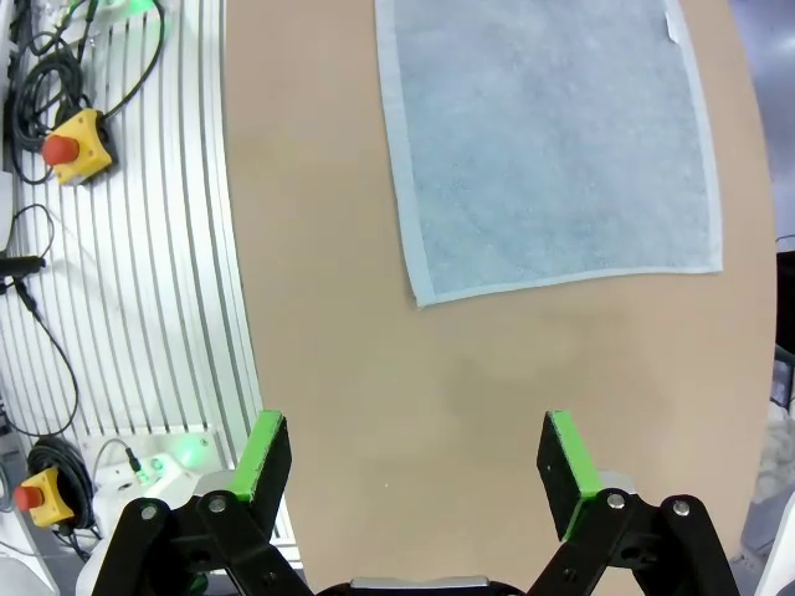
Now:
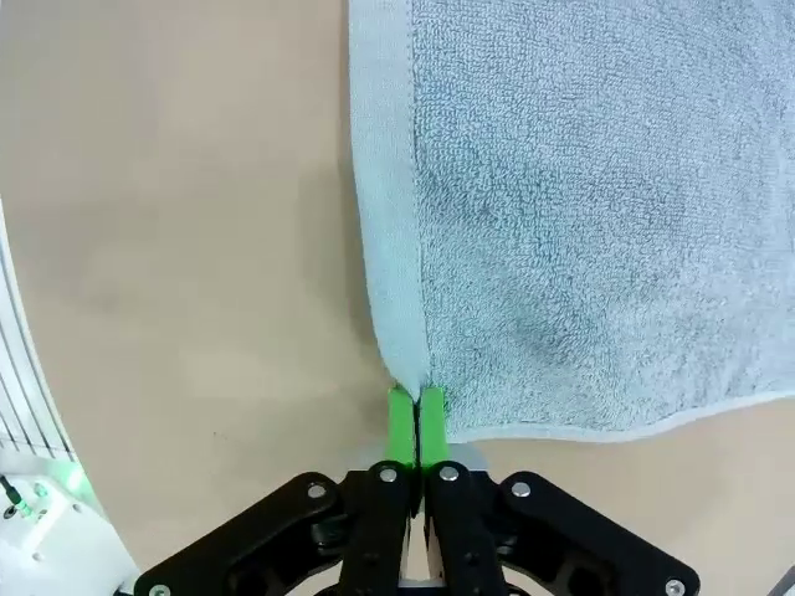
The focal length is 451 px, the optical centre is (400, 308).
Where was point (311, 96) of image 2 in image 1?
[380, 162]
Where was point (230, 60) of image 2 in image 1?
[350, 151]
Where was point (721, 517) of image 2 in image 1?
[633, 366]
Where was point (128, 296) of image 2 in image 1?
[306, 242]
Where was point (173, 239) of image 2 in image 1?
[329, 216]
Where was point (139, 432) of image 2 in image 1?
[300, 313]
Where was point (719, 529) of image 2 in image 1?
[639, 379]
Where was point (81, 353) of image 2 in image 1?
[275, 273]
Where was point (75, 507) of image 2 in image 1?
[186, 474]
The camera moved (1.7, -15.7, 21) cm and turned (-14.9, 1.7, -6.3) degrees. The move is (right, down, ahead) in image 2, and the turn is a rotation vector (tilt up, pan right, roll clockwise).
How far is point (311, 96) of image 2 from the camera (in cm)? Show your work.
In image 1: (380, 162)
Lens distortion: too large to triangulate
Depth by eye ≈ 11.9 cm
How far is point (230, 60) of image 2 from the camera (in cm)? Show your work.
In image 1: (350, 151)
Lens distortion: too large to triangulate
Depth by eye ≈ 11.3 cm
